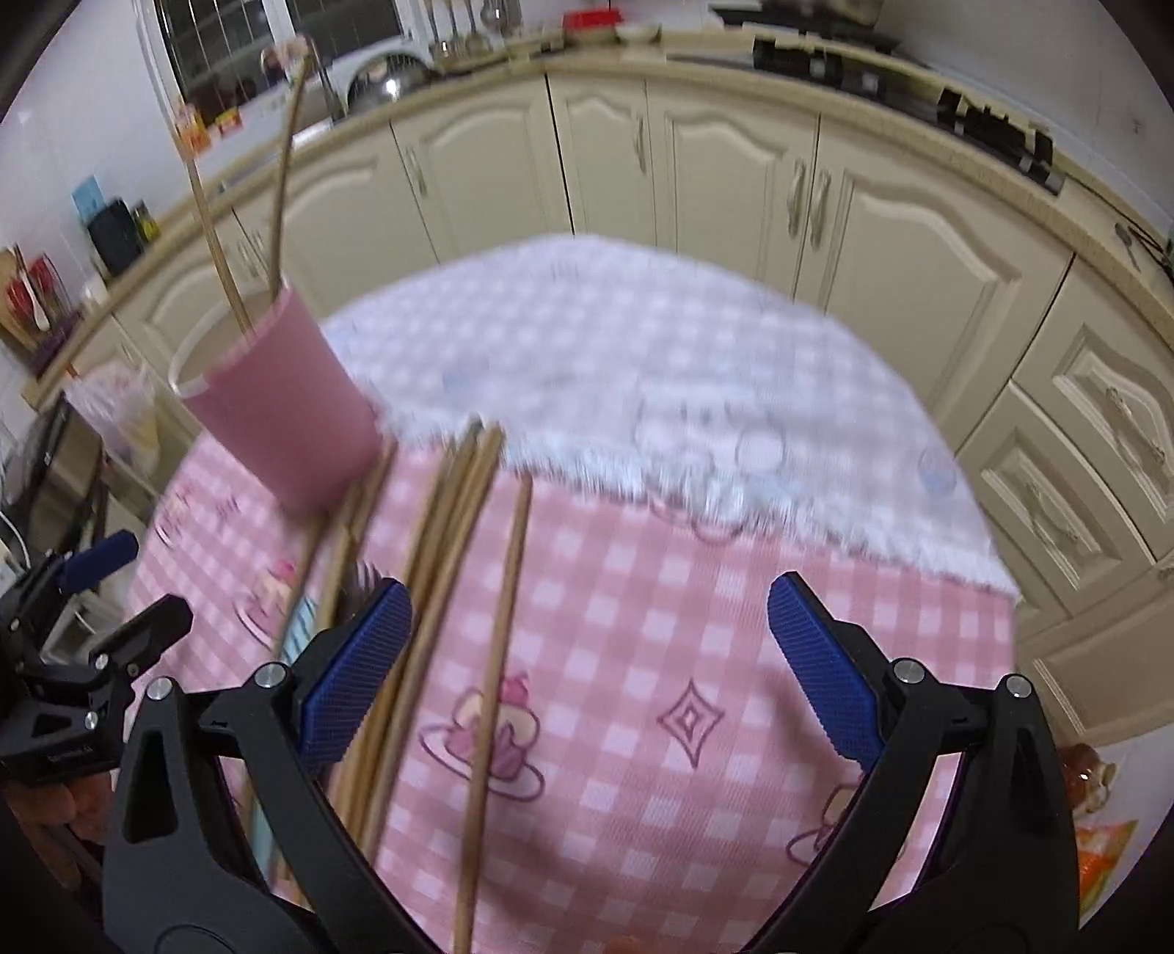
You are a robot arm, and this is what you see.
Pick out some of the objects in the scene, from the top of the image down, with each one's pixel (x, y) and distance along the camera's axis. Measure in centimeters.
pink cup: [277, 397]; 16.7 cm
pink checkered tablecloth: [663, 776]; 13.5 cm

